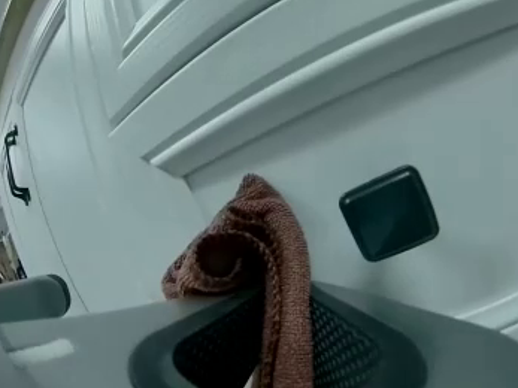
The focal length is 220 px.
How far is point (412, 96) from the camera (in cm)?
8.3
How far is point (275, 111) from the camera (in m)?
0.096
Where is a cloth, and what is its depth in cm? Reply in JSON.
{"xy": [290, 312], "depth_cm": 8.3}
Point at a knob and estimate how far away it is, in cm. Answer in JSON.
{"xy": [391, 214], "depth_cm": 7.7}
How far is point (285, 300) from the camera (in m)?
0.086
